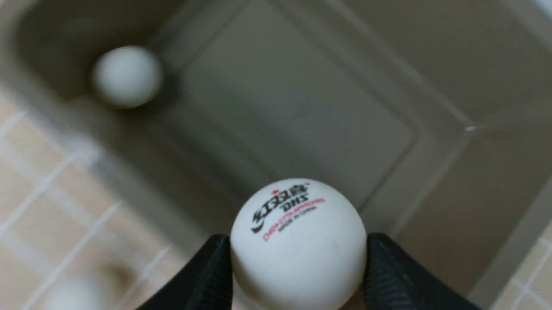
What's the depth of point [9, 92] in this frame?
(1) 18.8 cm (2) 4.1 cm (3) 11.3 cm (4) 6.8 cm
(1) 18.8 cm
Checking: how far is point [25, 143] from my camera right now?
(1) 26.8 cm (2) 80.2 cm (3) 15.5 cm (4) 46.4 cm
(1) 26.8 cm
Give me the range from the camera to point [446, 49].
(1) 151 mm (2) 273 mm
(2) 273 mm
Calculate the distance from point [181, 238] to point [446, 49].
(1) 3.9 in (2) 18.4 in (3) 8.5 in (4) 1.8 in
(3) 8.5 in
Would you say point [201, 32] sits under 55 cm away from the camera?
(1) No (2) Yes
(2) Yes
